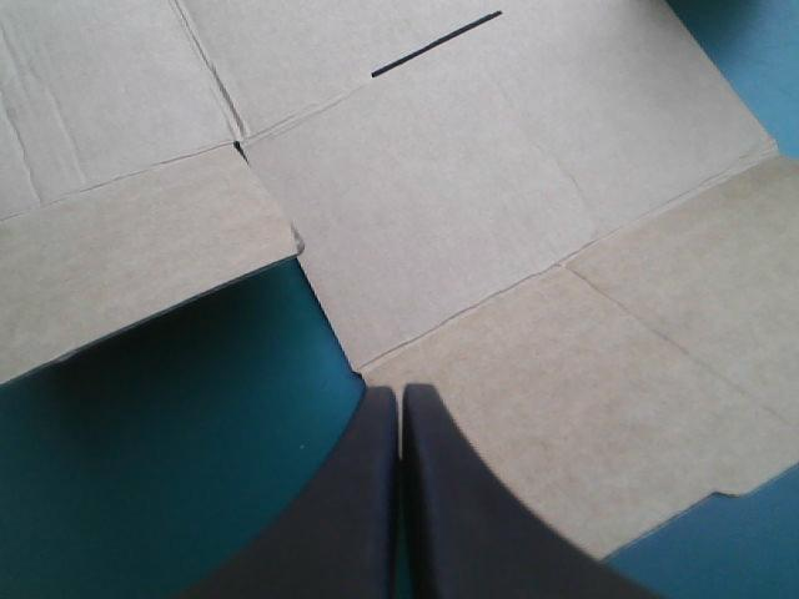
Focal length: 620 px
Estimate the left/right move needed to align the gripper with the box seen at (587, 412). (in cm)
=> 6.3 centimeters right
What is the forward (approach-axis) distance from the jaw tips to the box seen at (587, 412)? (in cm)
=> 7.4 centimeters
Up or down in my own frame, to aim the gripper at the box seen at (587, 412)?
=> down
